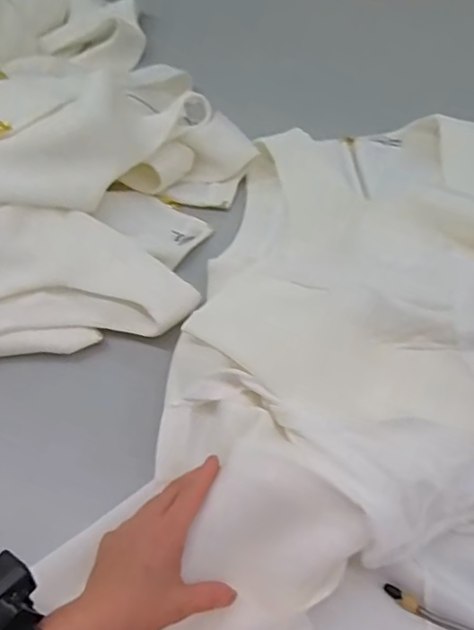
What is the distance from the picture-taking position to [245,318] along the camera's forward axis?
1.839 feet

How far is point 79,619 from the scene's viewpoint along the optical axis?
0.344 meters

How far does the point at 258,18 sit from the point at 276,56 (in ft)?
0.320

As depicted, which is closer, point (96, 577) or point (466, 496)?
point (96, 577)

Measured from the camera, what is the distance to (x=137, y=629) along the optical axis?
357 mm

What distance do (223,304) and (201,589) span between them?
0.924ft

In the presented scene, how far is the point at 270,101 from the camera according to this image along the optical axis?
1582 mm

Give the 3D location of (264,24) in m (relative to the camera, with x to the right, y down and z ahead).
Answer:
(0.065, -0.714, 1.461)

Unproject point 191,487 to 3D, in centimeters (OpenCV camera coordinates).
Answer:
(-3.6, 13.6, 42.0)

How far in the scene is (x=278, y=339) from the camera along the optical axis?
21.24 inches

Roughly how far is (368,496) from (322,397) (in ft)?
0.313

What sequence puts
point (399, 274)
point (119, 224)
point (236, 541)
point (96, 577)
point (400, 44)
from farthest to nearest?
point (400, 44) > point (119, 224) > point (399, 274) > point (236, 541) > point (96, 577)

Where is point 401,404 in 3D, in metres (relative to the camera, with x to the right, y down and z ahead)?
(0.143, 0.080, 0.483)

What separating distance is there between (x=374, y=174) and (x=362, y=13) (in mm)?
861

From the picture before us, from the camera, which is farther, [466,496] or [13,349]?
[13,349]

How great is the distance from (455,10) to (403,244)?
3.603 ft

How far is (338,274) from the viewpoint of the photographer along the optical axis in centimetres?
57.5

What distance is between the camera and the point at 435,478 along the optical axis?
0.447m

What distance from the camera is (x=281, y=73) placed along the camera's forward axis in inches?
60.17

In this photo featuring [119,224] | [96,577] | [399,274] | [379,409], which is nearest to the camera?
[96,577]

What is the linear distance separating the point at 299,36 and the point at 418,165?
0.862 metres

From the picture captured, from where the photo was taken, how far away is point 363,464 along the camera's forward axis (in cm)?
46.6

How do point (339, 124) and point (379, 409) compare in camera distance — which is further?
point (339, 124)
